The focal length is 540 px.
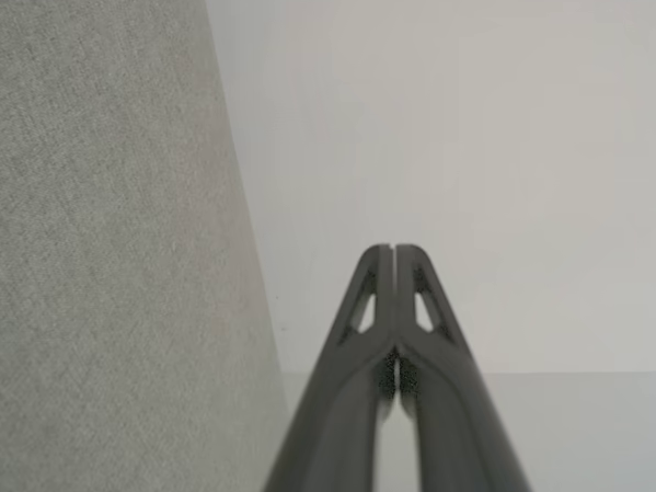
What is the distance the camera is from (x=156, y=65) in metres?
0.29

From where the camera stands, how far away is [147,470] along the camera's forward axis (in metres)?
0.29

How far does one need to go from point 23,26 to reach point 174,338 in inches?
6.97

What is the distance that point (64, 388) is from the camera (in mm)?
226

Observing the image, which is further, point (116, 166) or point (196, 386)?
point (196, 386)

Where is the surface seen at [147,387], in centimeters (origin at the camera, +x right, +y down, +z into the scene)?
(-8.8, 6.8, 28.8)

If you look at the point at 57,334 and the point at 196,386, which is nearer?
the point at 57,334

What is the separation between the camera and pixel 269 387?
0.51m

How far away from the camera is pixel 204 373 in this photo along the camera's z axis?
35.6 centimetres

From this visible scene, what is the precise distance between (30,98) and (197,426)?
22.1 centimetres

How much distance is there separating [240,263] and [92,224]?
189mm

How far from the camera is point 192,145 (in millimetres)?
332

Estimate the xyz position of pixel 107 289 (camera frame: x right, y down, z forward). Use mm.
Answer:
(-95, 18, 251)

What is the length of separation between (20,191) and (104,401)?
10.2 centimetres

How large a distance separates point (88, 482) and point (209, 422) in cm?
12.4

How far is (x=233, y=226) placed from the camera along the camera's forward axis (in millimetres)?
407

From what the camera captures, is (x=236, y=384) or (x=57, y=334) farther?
(x=236, y=384)

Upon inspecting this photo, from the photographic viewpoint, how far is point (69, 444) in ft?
0.76

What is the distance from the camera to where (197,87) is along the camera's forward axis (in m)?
0.34

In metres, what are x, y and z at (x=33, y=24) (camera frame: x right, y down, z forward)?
(-0.107, -0.080, 0.198)

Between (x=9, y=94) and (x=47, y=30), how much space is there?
33mm
